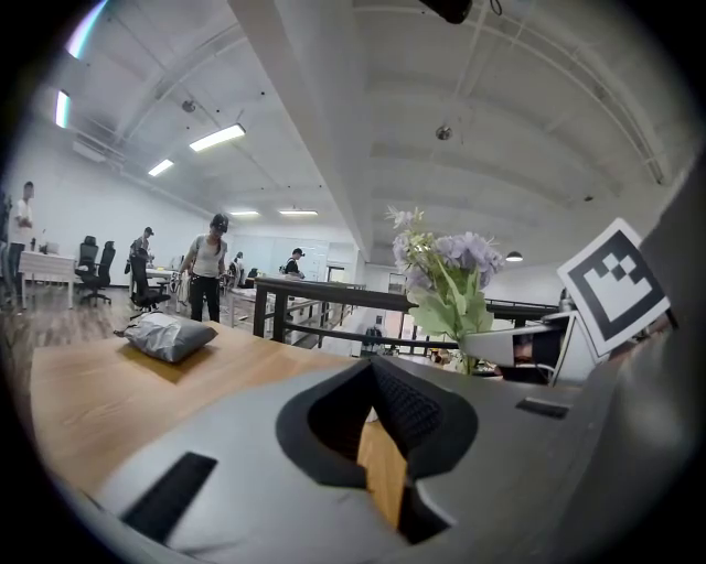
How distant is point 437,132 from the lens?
54.73 inches

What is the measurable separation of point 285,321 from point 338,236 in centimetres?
424.5

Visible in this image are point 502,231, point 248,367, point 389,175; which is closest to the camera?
point 248,367

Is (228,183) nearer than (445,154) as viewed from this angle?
No

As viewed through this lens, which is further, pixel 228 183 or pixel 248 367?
pixel 228 183

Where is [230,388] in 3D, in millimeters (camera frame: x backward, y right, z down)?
(-300, -322, 269)

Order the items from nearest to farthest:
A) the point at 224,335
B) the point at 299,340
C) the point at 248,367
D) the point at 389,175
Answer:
the point at 248,367 → the point at 224,335 → the point at 299,340 → the point at 389,175

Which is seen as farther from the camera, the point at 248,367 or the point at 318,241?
the point at 318,241

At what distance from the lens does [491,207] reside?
3.461m

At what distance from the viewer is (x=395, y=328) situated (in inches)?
284.23

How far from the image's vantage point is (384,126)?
6.644 feet

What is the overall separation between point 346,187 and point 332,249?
3165 millimetres

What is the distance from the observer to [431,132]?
197.0 centimetres

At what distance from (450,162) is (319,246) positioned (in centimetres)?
380.1

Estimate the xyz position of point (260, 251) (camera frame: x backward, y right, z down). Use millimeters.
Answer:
(-4612, -3093, -845)

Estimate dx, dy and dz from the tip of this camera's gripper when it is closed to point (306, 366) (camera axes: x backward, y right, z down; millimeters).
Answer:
(-402, -197, 244)

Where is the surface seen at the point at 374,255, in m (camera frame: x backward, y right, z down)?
(-6.672, 0.522, -0.982)

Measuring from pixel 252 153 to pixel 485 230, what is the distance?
265.70 inches

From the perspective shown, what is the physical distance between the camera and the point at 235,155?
2.600 metres

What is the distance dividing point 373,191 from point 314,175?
1487mm

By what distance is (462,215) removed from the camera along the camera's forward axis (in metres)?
4.199

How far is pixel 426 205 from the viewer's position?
4166 millimetres

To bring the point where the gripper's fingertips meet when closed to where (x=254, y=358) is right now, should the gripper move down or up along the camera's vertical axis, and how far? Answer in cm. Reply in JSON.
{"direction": "down", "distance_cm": 21.7}

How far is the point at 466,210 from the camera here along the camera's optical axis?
395.4 cm

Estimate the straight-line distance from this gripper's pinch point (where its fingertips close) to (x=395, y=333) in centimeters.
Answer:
761.9

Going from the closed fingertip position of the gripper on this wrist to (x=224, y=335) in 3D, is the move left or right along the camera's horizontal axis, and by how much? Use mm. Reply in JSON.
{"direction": "left", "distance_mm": 593}

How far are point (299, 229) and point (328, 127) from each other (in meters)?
4.118
